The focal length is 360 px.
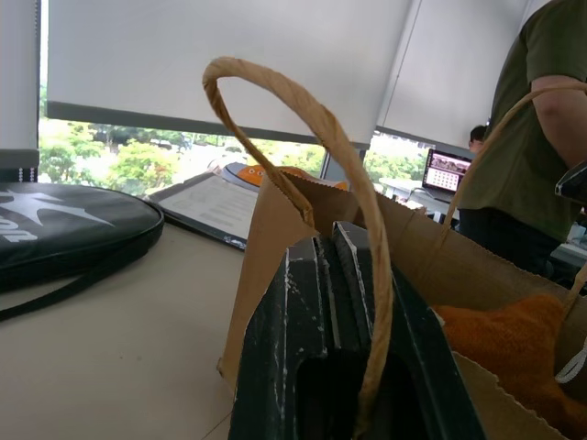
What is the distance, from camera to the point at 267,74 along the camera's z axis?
63mm

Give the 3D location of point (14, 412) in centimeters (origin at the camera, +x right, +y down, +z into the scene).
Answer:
(-15.7, 10.8, 20.3)

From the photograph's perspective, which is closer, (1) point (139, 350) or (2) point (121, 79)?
(1) point (139, 350)

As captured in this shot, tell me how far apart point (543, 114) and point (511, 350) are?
0.872 m

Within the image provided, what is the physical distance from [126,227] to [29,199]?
0.119 metres

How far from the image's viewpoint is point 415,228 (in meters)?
0.304

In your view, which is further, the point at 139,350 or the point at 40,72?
the point at 40,72

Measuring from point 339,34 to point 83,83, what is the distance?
0.669 meters

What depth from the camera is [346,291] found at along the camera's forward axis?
0.225 ft

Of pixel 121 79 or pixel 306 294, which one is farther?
pixel 121 79

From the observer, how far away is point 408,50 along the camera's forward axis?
47.76 inches

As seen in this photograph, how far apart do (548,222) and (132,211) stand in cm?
102.5

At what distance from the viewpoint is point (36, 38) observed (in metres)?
0.472

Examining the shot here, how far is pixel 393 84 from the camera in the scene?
1.231 metres

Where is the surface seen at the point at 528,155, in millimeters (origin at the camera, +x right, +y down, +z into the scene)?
(617, -172, 946)

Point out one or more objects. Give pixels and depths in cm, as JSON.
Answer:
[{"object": "person", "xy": [542, 120], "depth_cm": 84.3}]

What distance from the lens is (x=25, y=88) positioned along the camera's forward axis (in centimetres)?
48.7

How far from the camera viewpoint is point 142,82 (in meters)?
0.617
